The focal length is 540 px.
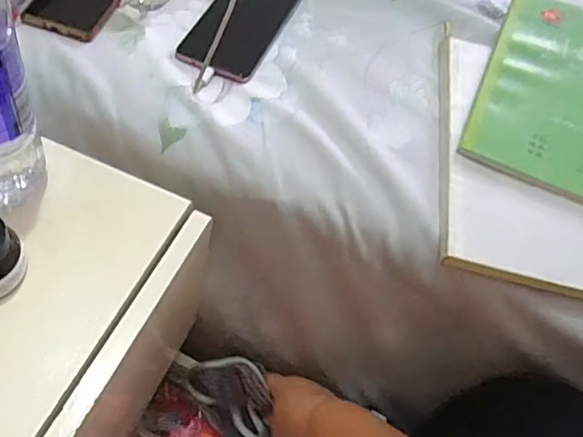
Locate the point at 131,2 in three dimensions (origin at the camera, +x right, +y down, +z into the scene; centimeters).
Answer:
(-15.7, -21.4, 51.1)

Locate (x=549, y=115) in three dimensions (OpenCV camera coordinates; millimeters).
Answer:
(210, -87, 504)

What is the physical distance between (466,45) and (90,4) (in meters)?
0.391

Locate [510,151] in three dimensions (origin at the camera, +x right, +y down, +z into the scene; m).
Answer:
(0.169, -0.053, 0.473)

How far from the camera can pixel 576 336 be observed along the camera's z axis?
437 mm

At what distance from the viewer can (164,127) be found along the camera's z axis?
445 mm

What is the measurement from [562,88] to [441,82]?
98mm

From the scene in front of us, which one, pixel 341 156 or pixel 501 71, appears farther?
pixel 501 71

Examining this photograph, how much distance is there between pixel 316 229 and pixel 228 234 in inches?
3.43

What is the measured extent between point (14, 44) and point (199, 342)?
0.384 metres

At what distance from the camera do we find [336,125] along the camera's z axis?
1.547 feet

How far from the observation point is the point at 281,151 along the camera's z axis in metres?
0.451

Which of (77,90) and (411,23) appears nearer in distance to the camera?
(77,90)

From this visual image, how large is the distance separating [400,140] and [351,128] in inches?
1.62

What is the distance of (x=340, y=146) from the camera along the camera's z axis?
45.8 centimetres

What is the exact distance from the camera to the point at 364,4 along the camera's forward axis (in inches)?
22.45

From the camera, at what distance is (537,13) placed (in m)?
0.577

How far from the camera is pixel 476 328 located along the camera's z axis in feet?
1.511

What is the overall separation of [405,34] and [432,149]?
15.0 cm

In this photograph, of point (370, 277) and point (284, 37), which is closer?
point (370, 277)

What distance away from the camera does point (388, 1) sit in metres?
0.579
